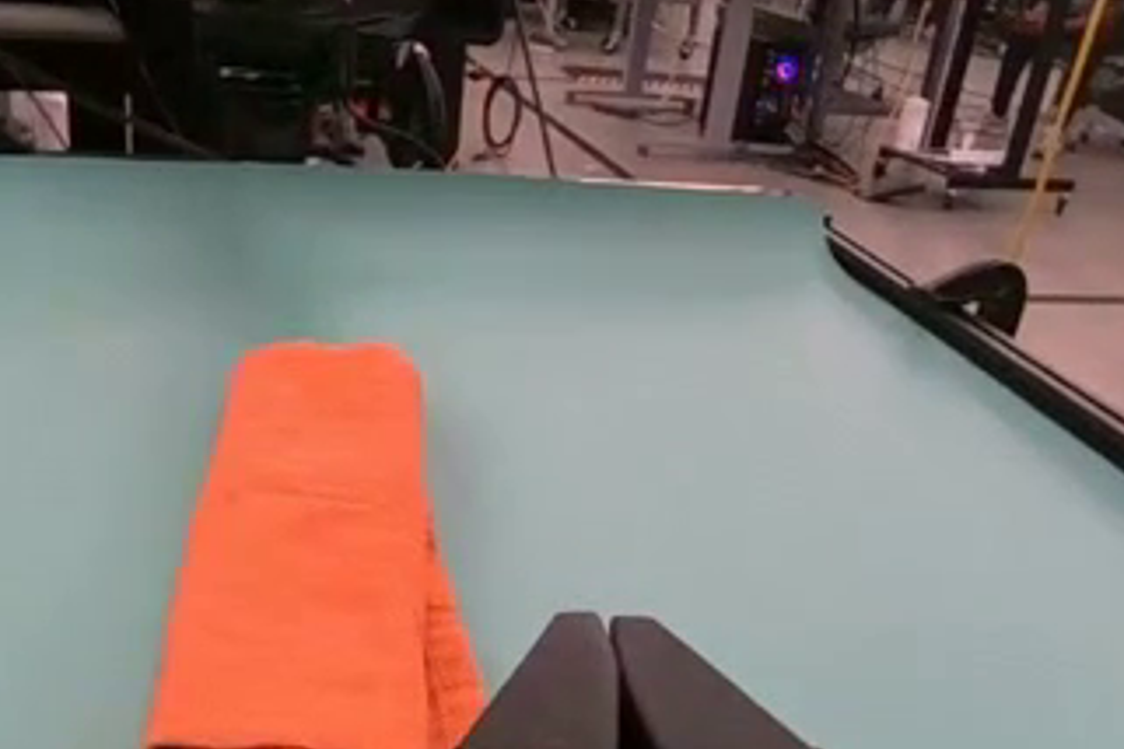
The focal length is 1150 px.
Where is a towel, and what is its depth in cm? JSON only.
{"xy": [316, 708], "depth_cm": 27.1}
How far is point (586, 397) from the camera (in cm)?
50.1
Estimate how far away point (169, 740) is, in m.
0.262
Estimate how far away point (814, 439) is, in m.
0.495
